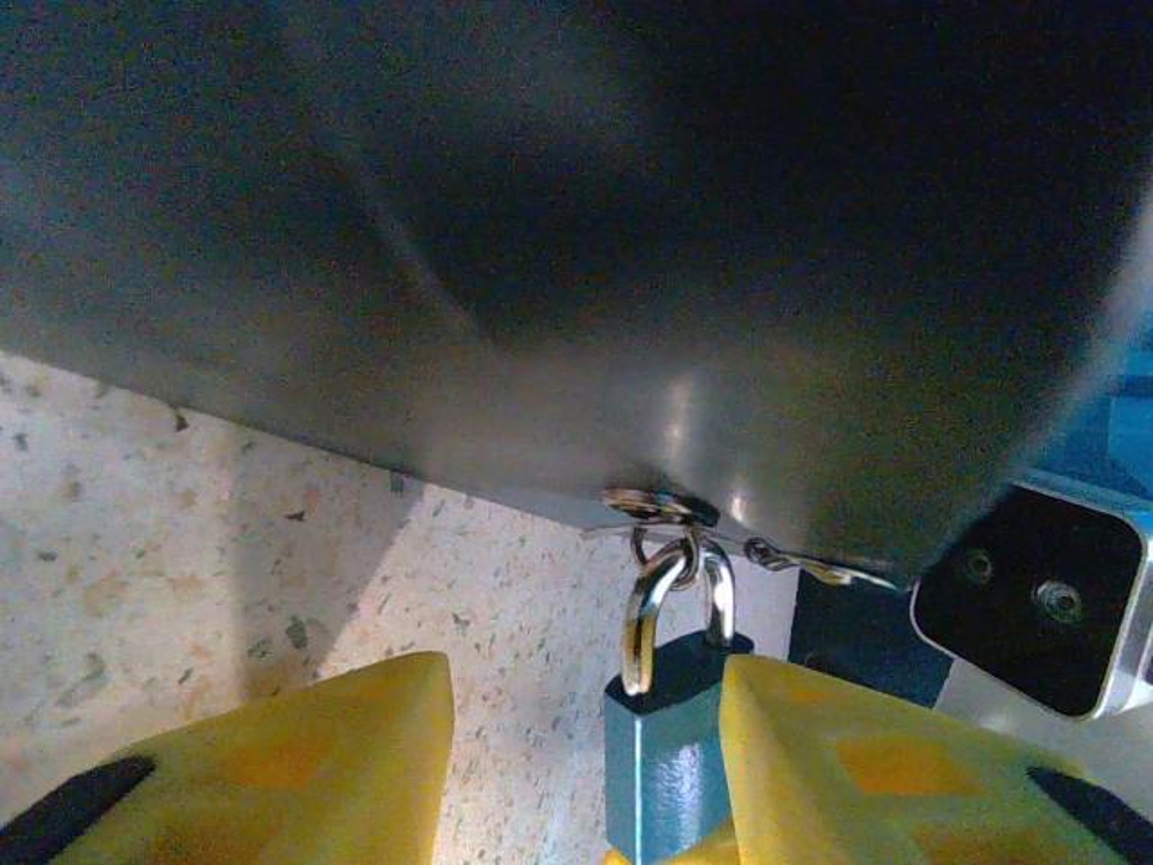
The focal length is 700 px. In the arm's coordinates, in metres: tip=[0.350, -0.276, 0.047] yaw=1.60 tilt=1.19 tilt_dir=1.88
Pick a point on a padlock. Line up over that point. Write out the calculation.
Padlock: pixel (667, 792)
Going straight down, the gripper lands at: (371, 635)
Error right in the image ≈ 0.007 m
Error up in the image ≈ -0.018 m
Image right, in the arm's axes = (cos(yaw), sin(yaw)) = (cos(1.60), sin(1.60)) = (-0.029, 1.000)
Image up, in the arm's axes = (-sin(yaw), cos(yaw)) = (-1.000, -0.029)
Move = error right * image right + error up * image up = 0.007 * (-0.029, 1.000) + (-0.018) * (-1.000, -0.029) = (0.018, 0.008) m
Target = tip + move = (0.350, -0.276) + (0.018, 0.008) = (0.368, -0.268) m
Distance to move = sqrt(0.018^2 + 0.008^2) = 0.01970 m
Lined up before the move (within 0.02 m)? 0.01970 < 0.02, so yes
